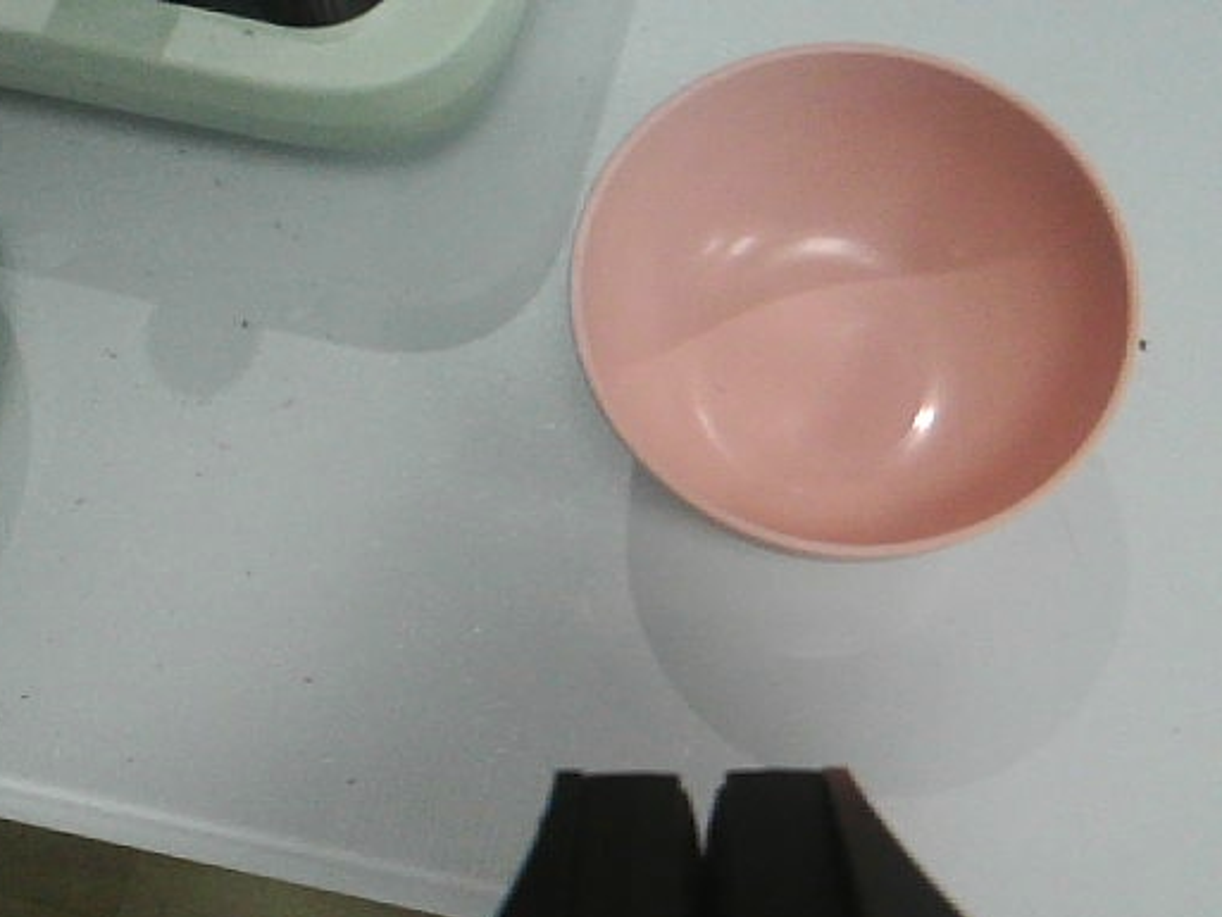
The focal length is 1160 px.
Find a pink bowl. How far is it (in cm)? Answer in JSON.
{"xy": [856, 322], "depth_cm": 31.7}
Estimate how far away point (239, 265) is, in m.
0.341
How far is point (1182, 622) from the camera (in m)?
0.308
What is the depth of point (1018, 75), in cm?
35.8
